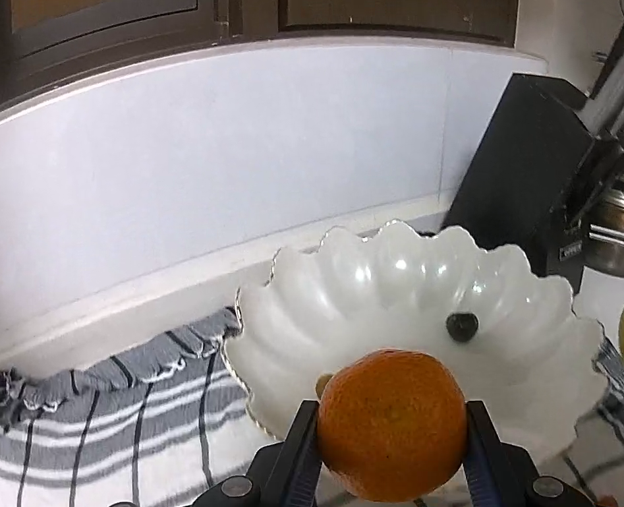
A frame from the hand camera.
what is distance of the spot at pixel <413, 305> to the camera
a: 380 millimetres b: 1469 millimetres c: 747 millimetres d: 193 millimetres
a
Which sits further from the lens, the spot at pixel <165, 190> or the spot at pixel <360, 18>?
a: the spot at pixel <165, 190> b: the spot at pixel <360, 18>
b
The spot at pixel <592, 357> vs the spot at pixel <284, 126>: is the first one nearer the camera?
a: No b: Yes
b
